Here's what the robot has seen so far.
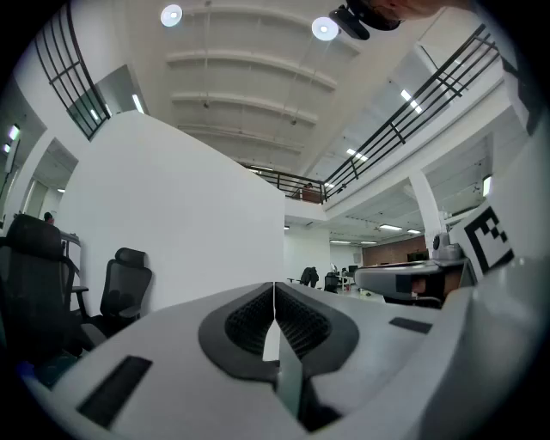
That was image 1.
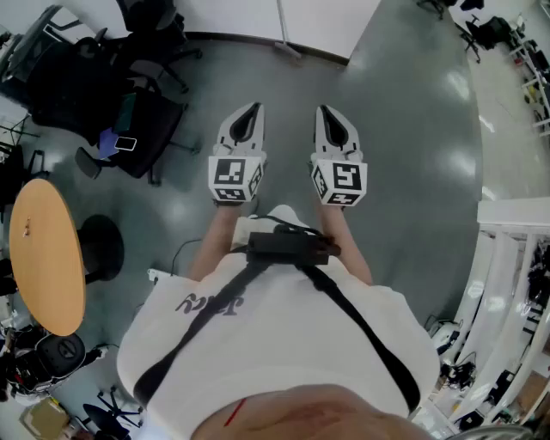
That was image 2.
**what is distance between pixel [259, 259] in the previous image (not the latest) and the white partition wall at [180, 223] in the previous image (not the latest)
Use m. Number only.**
0.87

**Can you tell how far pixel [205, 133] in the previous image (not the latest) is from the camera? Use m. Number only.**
4.57

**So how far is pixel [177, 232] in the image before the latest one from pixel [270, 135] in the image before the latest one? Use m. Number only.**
5.54

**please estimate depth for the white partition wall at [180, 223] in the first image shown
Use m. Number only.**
1.13

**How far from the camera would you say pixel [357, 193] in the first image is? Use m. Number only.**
2.40

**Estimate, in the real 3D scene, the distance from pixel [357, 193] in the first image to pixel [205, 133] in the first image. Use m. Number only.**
6.07

